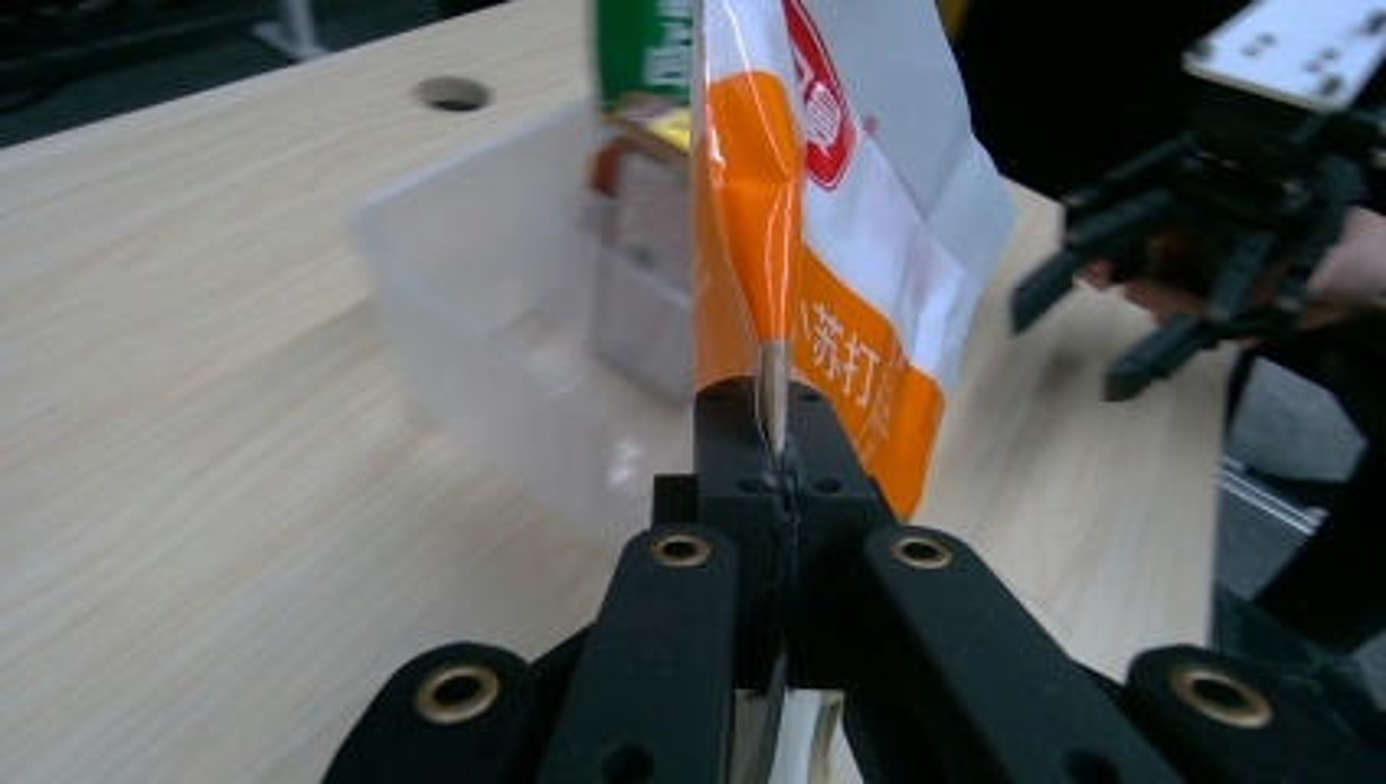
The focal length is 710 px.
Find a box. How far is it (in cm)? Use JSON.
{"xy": [478, 236], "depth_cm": 30.3}
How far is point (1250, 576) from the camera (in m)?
1.086
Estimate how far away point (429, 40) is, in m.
0.513
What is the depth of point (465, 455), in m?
0.291
